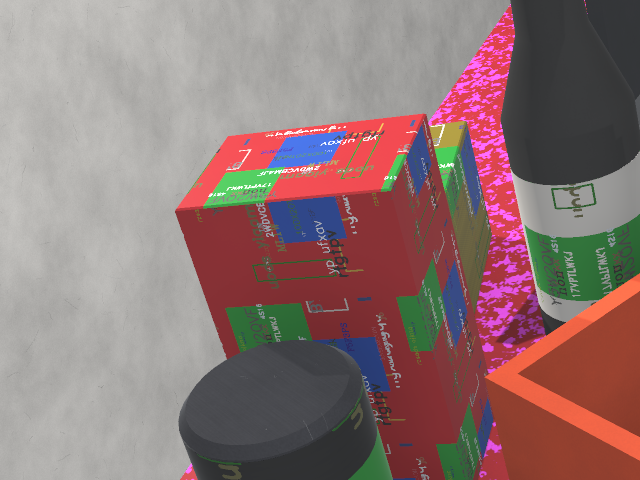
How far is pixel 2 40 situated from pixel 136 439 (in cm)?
32.2

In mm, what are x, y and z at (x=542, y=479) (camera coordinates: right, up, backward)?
(91, -98, -546)

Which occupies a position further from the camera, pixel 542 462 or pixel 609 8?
pixel 609 8

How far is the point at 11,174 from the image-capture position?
0.892 meters

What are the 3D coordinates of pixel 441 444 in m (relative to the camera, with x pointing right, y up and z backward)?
(0.053, -0.089, -0.581)

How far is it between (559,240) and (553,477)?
116mm

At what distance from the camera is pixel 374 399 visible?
1.898 ft

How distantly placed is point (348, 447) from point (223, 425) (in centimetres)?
4.8

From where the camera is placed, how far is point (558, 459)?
0.527 m

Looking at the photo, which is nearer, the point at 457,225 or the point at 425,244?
the point at 425,244

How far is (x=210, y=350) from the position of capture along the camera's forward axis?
111.2cm

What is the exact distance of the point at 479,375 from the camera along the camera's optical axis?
2.044 feet

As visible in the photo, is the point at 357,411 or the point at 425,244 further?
the point at 425,244

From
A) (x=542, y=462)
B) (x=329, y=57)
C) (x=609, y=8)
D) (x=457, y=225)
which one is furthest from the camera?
(x=329, y=57)

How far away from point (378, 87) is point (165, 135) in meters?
0.413

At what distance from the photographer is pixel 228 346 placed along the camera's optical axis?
0.585 metres

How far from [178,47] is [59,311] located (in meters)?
0.258

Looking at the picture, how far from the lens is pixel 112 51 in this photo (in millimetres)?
995

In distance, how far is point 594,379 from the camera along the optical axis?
570 mm

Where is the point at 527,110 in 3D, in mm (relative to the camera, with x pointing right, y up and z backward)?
(90, 56, -579)

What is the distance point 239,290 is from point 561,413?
0.146 m

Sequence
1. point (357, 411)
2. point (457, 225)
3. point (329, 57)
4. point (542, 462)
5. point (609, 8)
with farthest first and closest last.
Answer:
point (329, 57)
point (457, 225)
point (609, 8)
point (542, 462)
point (357, 411)

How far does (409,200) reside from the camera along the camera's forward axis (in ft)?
1.777
